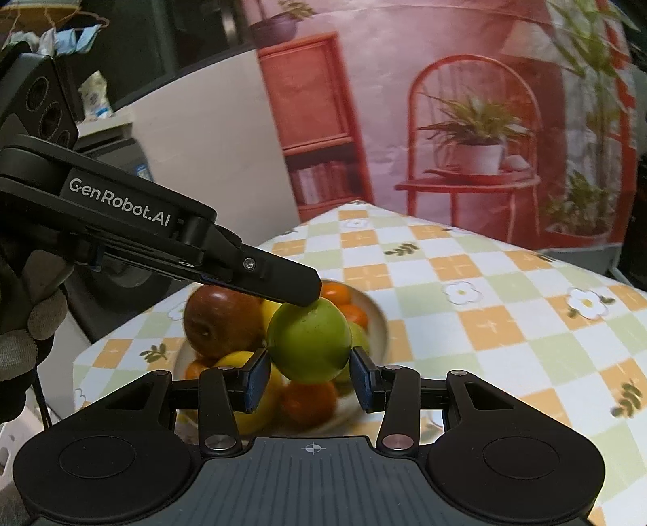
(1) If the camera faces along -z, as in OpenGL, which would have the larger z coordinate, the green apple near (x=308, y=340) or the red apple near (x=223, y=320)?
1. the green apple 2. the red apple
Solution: 1
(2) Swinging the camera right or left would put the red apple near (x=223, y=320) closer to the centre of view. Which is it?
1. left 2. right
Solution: 1
